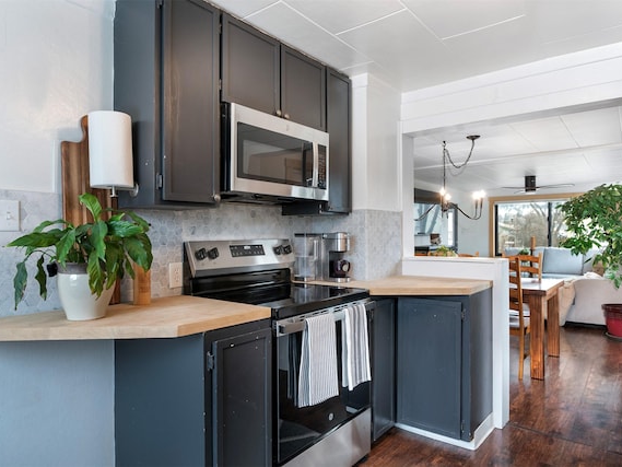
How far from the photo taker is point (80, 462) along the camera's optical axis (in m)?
1.74

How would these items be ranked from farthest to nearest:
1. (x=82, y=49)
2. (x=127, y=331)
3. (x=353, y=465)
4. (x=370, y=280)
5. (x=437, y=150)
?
(x=437, y=150) > (x=370, y=280) > (x=353, y=465) > (x=82, y=49) > (x=127, y=331)

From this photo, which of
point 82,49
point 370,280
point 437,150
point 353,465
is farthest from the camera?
point 437,150

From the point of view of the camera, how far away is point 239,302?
1909mm

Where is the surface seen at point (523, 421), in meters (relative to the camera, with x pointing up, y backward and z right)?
(-1.18, -2.76, 1.33)

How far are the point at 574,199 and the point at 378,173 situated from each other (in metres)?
2.82

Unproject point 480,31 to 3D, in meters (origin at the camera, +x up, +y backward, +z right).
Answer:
(1.01, -2.19, 0.85)

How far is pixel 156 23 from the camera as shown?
170cm

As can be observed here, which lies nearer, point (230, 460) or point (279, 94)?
point (230, 460)

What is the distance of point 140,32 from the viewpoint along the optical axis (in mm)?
1748

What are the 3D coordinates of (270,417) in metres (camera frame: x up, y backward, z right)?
(-0.72, -1.71, -0.16)

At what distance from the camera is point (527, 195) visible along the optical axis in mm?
8752

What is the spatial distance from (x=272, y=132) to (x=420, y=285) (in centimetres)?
117

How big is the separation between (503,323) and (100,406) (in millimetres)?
2277

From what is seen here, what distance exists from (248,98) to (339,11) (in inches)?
22.6

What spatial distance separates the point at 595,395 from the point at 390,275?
5.78ft

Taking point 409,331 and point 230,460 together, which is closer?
point 230,460

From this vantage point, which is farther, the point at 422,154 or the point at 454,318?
the point at 422,154

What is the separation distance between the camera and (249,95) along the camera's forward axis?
2.06 m

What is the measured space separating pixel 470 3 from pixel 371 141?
1.02 m

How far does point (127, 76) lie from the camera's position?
1.80 metres

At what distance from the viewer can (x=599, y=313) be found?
5.30 m

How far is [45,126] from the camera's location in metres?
1.67
